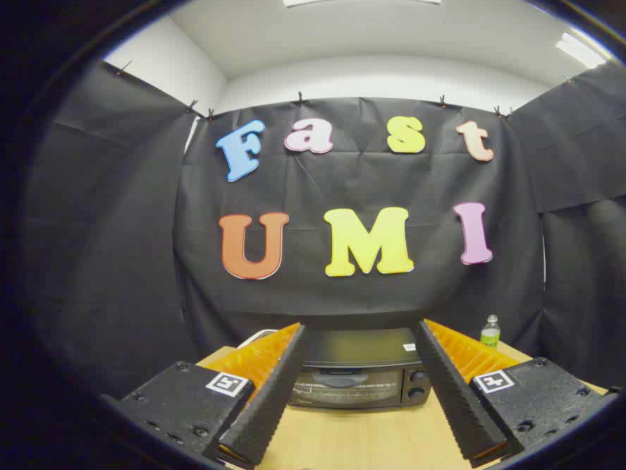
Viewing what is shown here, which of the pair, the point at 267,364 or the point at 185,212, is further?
the point at 185,212

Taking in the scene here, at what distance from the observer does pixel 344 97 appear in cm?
110.6

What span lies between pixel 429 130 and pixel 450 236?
2.213ft

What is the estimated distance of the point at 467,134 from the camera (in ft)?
2.973

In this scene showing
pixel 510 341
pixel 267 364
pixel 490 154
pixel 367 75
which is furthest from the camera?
pixel 367 75

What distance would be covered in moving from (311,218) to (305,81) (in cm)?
116.3

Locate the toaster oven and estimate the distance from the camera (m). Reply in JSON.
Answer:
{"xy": [359, 377], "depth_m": 0.352}

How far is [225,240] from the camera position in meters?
0.948

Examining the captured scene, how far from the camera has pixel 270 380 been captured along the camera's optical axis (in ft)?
0.258

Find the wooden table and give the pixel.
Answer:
(362, 444)

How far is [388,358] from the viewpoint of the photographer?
0.394 m

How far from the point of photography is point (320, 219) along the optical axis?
93.5 centimetres

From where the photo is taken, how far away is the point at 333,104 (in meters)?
1.057

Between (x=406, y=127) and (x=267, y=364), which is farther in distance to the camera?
(x=406, y=127)

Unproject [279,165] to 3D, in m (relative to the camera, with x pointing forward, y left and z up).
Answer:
(1.012, 0.168, 0.367)

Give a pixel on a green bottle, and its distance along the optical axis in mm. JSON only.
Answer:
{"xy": [490, 332], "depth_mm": 431}

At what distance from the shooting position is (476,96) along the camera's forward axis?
38.34 inches

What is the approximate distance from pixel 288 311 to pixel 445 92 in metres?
1.732

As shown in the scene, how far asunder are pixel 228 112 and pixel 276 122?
36.7cm

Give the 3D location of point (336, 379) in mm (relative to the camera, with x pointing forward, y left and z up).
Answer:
(351, -27, -318)
